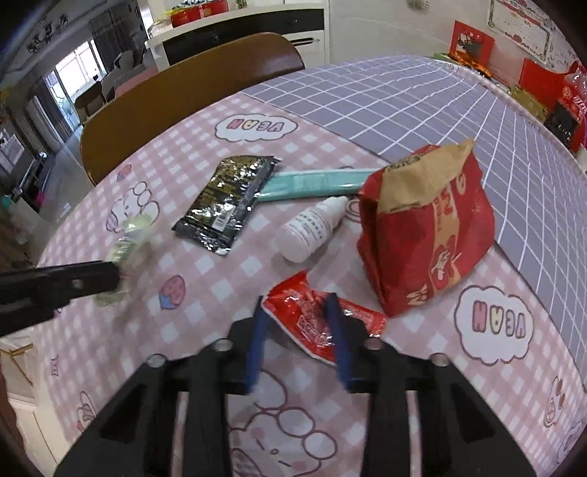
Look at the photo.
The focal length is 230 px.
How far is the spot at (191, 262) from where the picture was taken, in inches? 5.8 in, roughly.
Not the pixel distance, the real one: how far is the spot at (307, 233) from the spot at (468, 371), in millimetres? About 140 mm apart.
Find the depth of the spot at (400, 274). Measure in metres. Depth: 0.104 m.
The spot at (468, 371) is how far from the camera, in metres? Roughly 0.096 m from the viewpoint.
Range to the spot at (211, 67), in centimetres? That's 27.4 cm.
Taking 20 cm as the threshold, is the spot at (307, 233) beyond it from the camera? No
